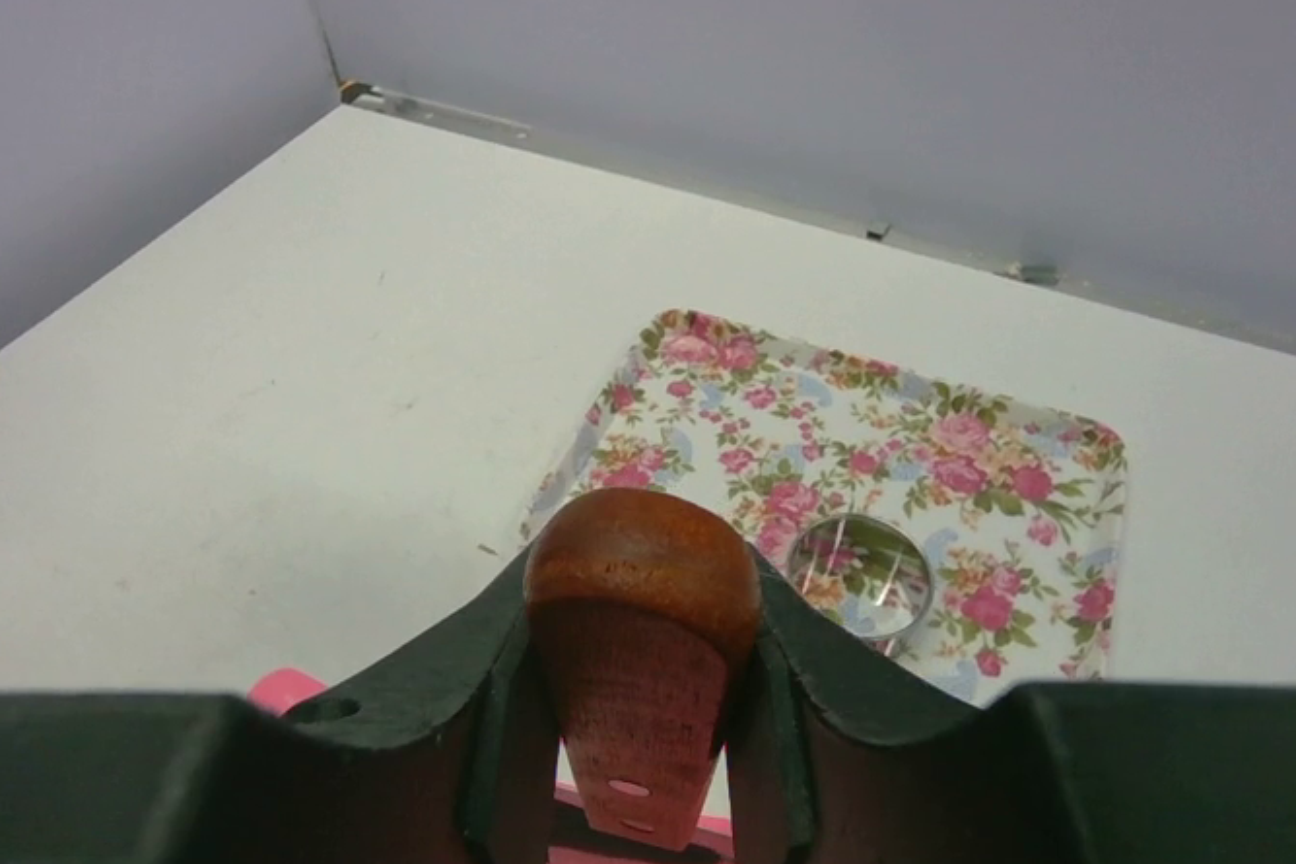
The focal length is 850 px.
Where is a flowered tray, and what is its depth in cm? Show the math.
Location: (784, 430)
Edges: (577, 435), (1114, 583)
Apparent size = sqrt((1114 - 577)**2 + (583 - 435)**2) = 557 px
True size ~ 29.5 cm
Distance from the camera = focal length * true size / apparent size = 850 * 29.5 / 557 = 45.0 cm
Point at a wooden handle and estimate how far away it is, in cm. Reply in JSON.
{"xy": [640, 579], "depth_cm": 9.4}
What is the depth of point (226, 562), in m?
0.451
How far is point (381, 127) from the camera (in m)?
0.733
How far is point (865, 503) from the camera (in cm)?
46.6
